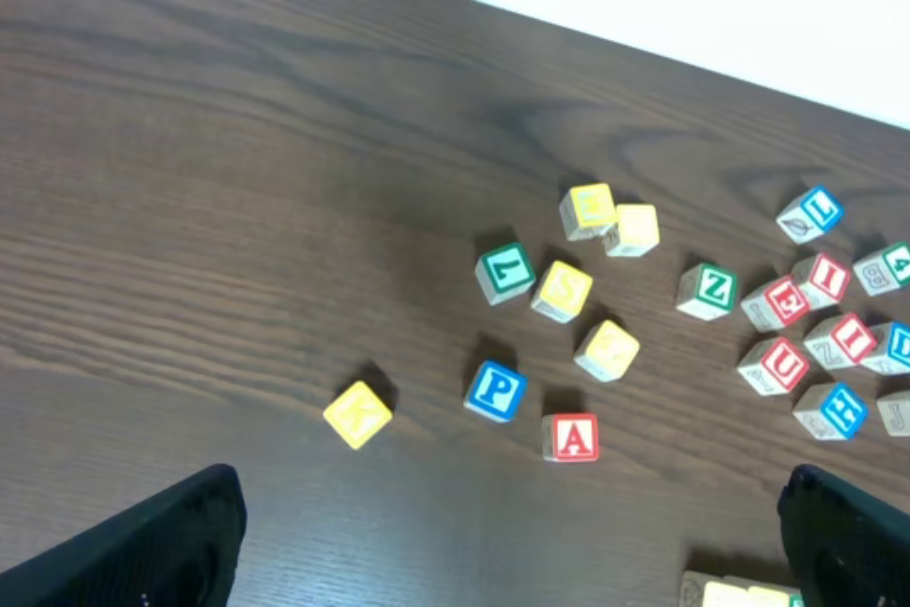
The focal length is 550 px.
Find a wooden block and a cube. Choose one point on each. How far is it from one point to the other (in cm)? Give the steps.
Wooden block: pixel (776, 365), depth ~ 39.1 cm
Cube: pixel (565, 285), depth ~ 37.5 cm
Difference in the image plane ~ 16.3 cm
Depth difference = 39.1 - 37.5 = 1.6 cm
Total distance = sqrt(difference in the image plane**2 + depth difference**2) = sqrt(16.3**2 + 1.6**2) = 16.4 cm
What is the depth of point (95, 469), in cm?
32.4
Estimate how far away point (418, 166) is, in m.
0.408
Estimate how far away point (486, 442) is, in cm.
37.0
